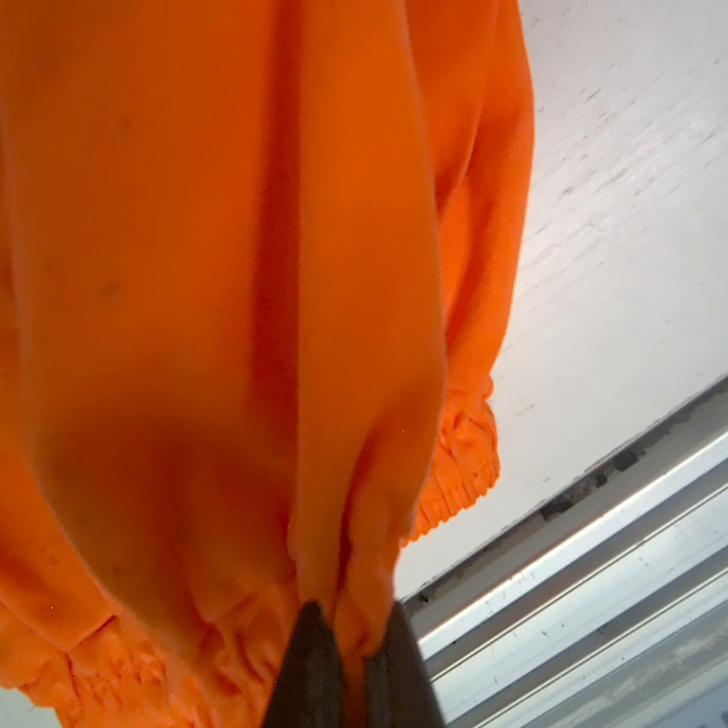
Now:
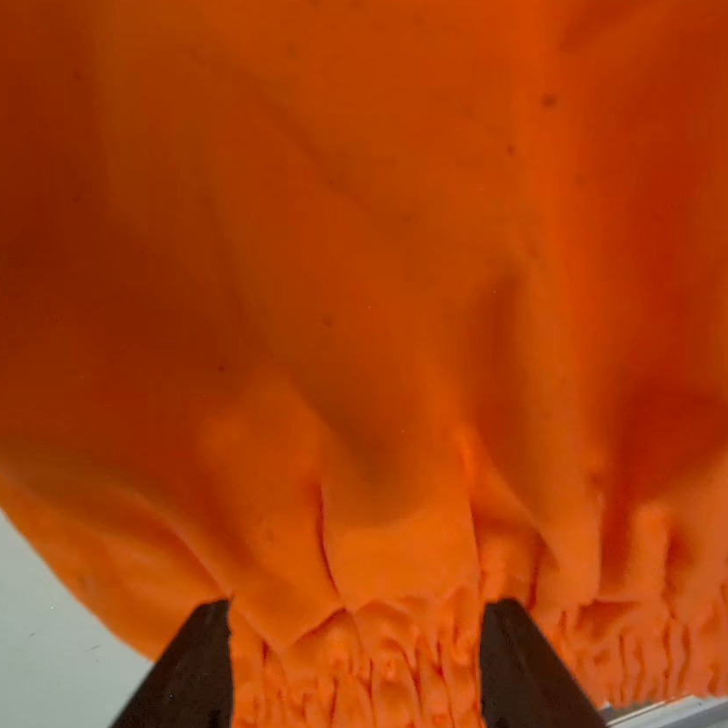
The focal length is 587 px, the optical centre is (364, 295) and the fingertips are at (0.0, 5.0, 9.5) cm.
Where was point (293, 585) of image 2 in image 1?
[74, 597]
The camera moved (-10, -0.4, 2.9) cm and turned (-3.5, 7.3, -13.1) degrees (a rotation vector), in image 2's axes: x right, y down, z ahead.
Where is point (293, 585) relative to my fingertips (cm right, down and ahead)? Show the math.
Same point in image 1: (74, 597)
Lens distortion: small
Corrected for the turn = (74, 597) rotated by (3.5, -7.3, 13.1) degrees = (-78, 490)
Disparity in x = -78 - 293 = -371 px
Pixels from centre = -78 - 364 = -442 px
Depth = (focal length · move right - pixels from centre · move ahead) / disparity = (587 · (-10) - (-442) · 2.9) / (-371) = (-5870 - (-1281.8)) / (-371) = -4588.2 / (-371) = 12.4 cm
Right of the camera ≈ -1.5 cm
Down from the camera ≈ 5.7 cm
From the fingertips = (right, down, depth) - fingertips = (-1.5, 5.7, 12.4) - (0.0, 5.0, 9.5) = (-1.5, 0.7, 2.9) cm
Is that point where the fingertips would close? no
